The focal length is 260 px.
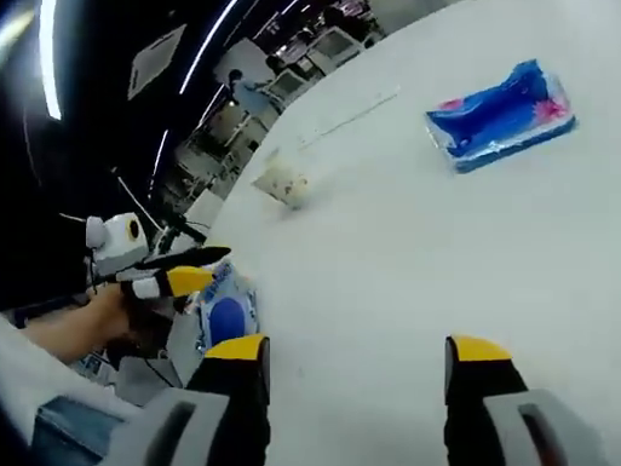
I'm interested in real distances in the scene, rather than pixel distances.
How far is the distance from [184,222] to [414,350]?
969 millimetres

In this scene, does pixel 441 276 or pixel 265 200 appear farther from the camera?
pixel 265 200

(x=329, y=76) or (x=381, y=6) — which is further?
(x=381, y=6)

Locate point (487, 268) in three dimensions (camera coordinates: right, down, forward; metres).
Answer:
(0.112, 0.024, 0.134)

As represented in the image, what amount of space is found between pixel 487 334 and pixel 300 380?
0.164 meters

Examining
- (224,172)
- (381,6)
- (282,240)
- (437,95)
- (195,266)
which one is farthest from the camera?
(224,172)

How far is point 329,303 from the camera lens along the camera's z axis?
9.18 inches

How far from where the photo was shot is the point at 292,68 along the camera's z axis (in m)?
2.585

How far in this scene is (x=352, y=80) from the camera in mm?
616

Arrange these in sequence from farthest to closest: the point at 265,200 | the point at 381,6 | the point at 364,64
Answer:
the point at 381,6, the point at 364,64, the point at 265,200

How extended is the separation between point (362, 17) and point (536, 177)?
10.270ft

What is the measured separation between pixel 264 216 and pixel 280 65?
9.992 feet

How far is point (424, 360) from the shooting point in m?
0.136

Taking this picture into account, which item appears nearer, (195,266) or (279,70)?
(195,266)

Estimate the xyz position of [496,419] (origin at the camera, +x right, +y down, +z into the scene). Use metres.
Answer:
(0.045, 0.050, 0.039)

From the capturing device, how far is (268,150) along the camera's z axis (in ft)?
2.832

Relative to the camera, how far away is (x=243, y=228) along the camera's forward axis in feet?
1.875

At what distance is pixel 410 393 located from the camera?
0.130m

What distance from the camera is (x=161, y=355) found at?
1.491m

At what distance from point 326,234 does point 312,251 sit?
2.6cm

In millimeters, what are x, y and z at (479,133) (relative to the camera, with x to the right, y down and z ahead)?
(150, -91, 180)

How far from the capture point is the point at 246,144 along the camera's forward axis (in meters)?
4.984

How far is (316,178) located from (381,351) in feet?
0.984
